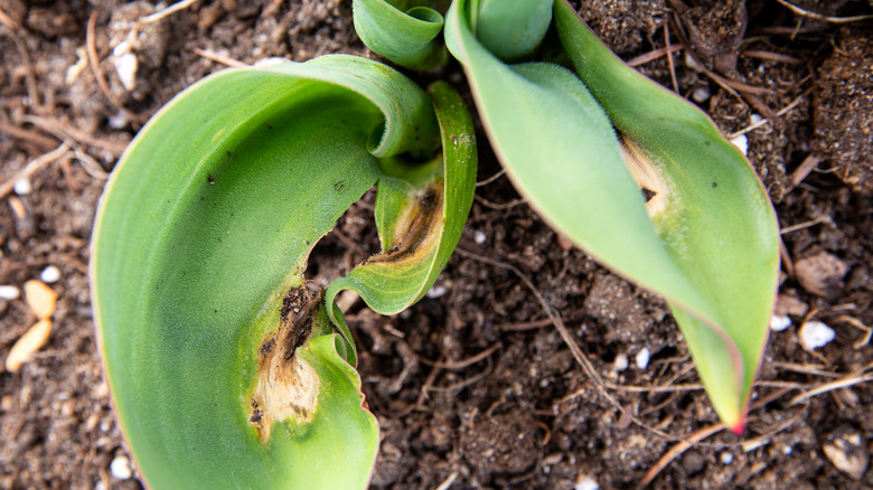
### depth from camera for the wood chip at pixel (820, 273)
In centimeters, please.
about 17.2 centimeters

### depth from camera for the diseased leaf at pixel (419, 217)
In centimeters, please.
about 15.1 centimeters

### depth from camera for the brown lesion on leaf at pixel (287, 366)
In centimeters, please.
about 13.5 centimeters

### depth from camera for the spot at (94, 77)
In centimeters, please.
about 19.4 centimeters

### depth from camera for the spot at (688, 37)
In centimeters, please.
about 16.3 centimeters

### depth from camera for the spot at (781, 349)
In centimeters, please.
about 17.8 centimeters

